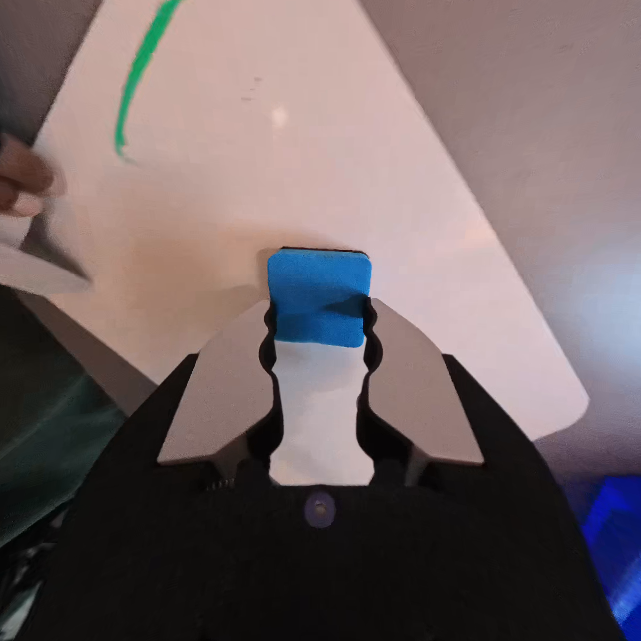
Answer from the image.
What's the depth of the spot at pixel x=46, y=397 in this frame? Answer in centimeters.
about 20 centimeters
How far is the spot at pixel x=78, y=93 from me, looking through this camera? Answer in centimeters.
about 12 centimeters
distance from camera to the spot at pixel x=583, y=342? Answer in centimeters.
about 15 centimeters
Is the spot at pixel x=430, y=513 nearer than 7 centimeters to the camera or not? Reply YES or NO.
YES
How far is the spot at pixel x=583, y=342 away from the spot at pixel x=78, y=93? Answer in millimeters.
about 289 millimeters
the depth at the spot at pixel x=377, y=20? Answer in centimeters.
about 11 centimeters
